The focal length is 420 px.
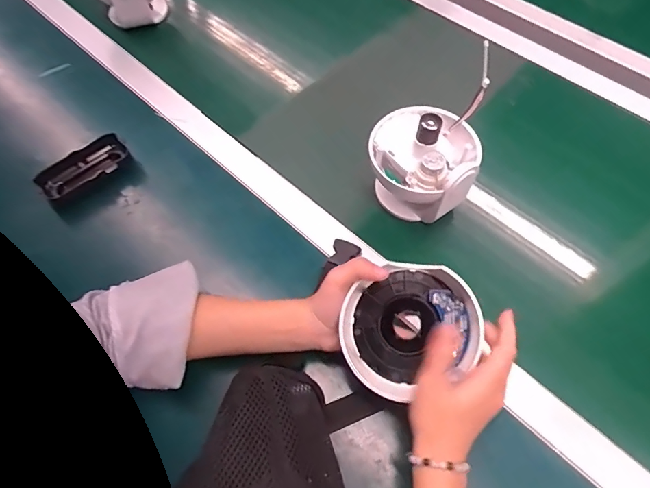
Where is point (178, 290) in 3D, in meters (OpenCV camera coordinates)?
(-0.132, 0.042, 0.381)

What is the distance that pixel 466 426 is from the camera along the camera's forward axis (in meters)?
0.325

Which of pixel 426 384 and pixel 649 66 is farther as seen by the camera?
pixel 649 66

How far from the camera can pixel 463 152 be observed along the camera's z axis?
1.521 ft

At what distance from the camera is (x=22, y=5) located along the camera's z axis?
29.41 inches

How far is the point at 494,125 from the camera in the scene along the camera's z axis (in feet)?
1.913

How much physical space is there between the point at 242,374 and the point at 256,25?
0.830 metres

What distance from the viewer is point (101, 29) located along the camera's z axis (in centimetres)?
71.8

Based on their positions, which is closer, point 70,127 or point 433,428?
point 433,428

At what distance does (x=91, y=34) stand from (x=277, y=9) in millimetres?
383

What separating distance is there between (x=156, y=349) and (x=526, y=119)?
0.544 m

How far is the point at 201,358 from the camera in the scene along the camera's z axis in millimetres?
403

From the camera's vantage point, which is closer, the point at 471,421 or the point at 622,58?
the point at 471,421

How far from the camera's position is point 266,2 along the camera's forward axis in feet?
2.909

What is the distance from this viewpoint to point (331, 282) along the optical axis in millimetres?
365

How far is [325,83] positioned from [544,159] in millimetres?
365

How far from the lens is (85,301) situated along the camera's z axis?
1.223ft

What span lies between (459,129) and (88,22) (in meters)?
0.662

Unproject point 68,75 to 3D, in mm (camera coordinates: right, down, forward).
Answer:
(-392, -258, 648)

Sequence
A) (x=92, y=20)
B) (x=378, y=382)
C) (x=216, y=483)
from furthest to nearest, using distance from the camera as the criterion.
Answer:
(x=92, y=20) > (x=378, y=382) > (x=216, y=483)

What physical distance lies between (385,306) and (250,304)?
12.3cm

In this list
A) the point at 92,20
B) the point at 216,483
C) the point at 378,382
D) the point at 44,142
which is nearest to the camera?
the point at 216,483

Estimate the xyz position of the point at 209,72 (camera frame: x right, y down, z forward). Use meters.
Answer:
(-0.210, -0.312, 0.769)
